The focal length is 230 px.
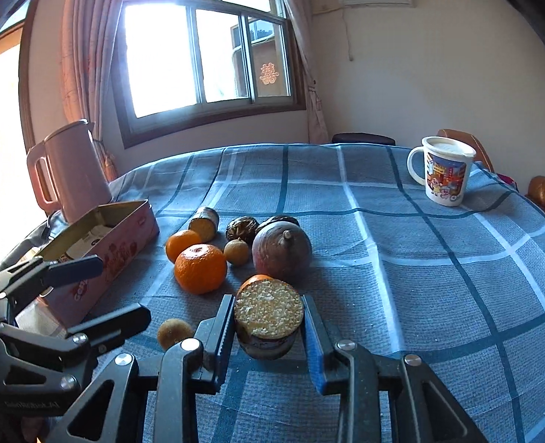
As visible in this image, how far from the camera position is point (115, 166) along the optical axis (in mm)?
900

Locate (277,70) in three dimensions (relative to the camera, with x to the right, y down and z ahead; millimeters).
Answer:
(58, -1539, 1944)

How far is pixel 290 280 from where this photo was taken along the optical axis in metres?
0.176

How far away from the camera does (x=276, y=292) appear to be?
107 millimetres

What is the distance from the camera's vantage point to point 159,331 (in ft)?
0.414

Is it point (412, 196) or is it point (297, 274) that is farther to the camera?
point (412, 196)

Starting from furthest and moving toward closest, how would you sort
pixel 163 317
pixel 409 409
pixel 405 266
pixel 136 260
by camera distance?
pixel 136 260
pixel 405 266
pixel 163 317
pixel 409 409

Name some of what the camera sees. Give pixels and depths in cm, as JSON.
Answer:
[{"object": "tin box", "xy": [115, 243], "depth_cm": 21.5}]

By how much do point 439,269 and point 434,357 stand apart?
4.06 inches

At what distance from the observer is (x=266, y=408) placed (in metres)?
0.096

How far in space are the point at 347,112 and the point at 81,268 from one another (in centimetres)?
260.7

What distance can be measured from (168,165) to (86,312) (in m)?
0.378

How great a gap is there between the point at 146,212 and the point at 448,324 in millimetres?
349

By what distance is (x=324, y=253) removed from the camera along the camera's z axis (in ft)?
0.717

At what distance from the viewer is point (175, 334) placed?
4.90 inches

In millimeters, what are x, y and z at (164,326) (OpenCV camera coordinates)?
(-72, 69, 128)

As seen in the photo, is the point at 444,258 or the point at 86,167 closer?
the point at 444,258

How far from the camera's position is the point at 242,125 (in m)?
1.635
